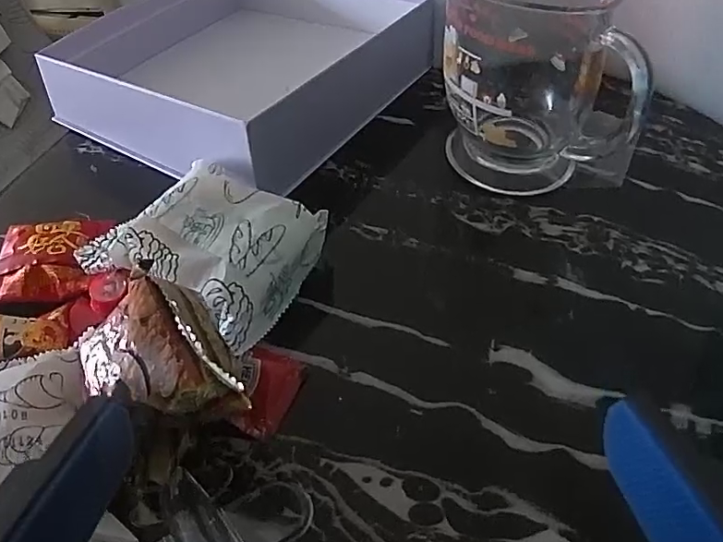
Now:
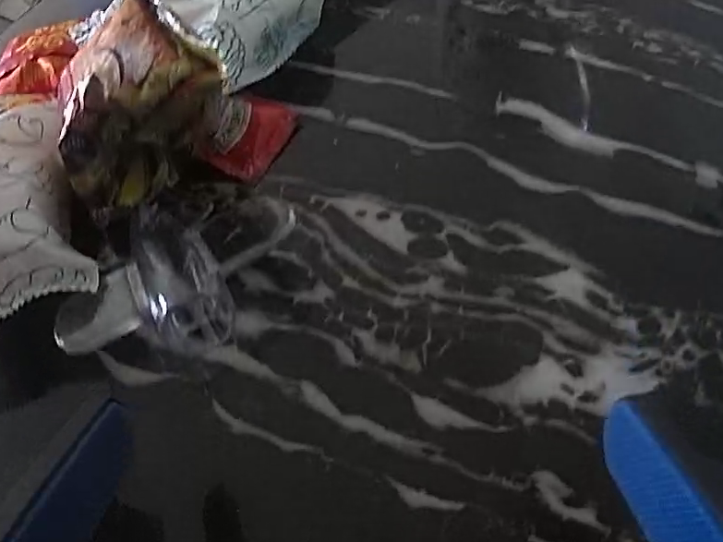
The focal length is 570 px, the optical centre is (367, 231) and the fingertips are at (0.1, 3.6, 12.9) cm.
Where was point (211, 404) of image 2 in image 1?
out of view
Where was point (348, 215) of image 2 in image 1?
[355, 480]
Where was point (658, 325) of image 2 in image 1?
out of view
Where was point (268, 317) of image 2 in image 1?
out of view
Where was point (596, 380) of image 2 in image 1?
out of view
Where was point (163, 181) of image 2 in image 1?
[186, 446]
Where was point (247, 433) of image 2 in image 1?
out of view
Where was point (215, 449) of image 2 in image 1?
out of view
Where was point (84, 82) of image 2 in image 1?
[110, 378]
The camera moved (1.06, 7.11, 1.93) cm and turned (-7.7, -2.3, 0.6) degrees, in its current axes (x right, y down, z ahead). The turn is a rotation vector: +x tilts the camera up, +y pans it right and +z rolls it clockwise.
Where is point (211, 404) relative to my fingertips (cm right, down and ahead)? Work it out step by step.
Same point in image 1: out of view, so can't triangulate
Estimated depth ≈ 15.1 cm
Right of the camera ≈ -4.4 cm
Down from the camera ≈ 4.9 cm
Offset = (right, down, depth) − fingertips = (-4.4, 4.9, 15.1) − (0.1, 3.6, 12.9) = (-4.5, 1.3, 2.2) cm
Between the fingers? no
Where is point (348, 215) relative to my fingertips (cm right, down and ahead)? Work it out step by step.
Same point in image 1: (355, 480)
Lens distortion: too large to triangulate
Estimated depth ≈ 19.0 cm
Right of the camera = (x − centre x) × depth / focal length = (348 − 367) × 19.0 / 570 = -0.6 cm
Down from the camera = (y − centre y) × depth / focal length = (215 − 231) × 19.0 / 570 = -0.5 cm
Offset = (right, down, depth) − fingertips = (-0.6, -0.5, 19.0) − (0.1, 3.6, 12.9) = (-0.7, -4.1, 6.1) cm
Between the fingers? no
